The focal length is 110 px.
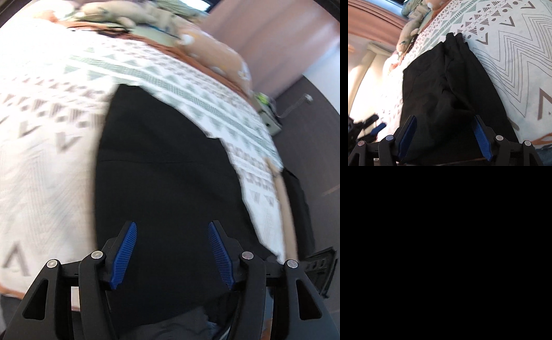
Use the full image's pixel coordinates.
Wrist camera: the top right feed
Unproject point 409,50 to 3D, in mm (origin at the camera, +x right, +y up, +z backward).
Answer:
(-349, 288, -841)

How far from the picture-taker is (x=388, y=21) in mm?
1262

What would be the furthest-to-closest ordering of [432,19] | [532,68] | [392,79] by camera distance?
[392,79]
[432,19]
[532,68]

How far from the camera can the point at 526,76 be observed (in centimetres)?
11.1

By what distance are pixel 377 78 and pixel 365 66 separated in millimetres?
344

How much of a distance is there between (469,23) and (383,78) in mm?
1425

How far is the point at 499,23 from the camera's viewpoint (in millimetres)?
181

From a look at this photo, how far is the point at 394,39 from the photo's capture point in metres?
1.55

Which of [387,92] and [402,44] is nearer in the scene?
[387,92]

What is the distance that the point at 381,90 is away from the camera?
0.93 metres

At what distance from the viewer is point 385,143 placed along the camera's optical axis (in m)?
0.06

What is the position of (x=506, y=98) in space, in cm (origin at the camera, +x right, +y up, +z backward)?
(7.5, -1.9, -12.5)

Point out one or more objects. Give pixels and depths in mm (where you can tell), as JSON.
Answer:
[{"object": "black garment", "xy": [450, 83]}, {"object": "bed", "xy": [527, 44], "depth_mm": 121}]

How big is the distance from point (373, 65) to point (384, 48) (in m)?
0.45

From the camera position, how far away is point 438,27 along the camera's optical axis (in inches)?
19.46

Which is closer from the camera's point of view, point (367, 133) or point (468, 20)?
point (367, 133)

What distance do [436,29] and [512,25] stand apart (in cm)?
43.7

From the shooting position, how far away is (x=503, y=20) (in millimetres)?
174
